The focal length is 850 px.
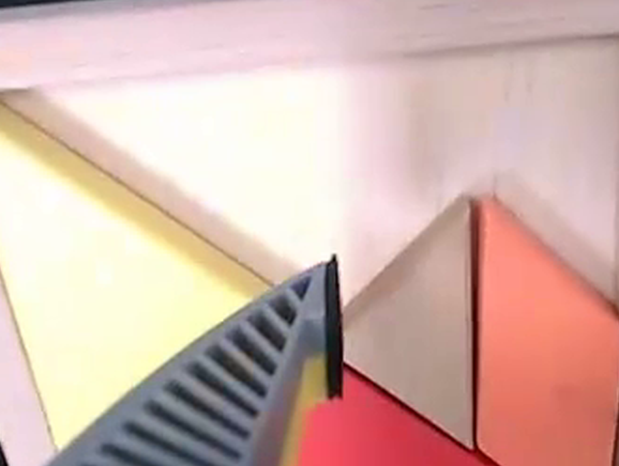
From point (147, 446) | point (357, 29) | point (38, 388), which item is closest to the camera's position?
point (147, 446)

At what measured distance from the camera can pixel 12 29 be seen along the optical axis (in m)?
0.125

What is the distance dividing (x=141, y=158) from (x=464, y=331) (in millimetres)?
61

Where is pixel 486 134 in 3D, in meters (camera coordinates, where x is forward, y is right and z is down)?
(0.133, 0.028, -0.016)

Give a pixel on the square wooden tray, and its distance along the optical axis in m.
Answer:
(286, 17), 0.122 m

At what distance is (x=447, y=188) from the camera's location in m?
0.138

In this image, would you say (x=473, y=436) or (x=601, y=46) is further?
(x=473, y=436)

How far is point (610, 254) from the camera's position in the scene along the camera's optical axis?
142 mm

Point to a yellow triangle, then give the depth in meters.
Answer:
[85,264], 0.140 meters

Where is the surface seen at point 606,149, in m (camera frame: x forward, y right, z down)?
(0.133, 0.048, -0.013)

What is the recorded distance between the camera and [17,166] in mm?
133

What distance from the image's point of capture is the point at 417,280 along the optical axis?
14.4cm

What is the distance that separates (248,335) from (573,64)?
63 mm

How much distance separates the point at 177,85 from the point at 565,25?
58 millimetres

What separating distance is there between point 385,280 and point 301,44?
0.044 meters

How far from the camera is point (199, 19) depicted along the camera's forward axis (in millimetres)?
123

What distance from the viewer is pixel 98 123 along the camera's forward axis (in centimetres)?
13.2

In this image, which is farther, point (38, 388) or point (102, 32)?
point (38, 388)

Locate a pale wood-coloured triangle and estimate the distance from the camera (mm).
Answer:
(421, 324), 147 mm

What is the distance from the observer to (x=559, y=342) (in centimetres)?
14.7
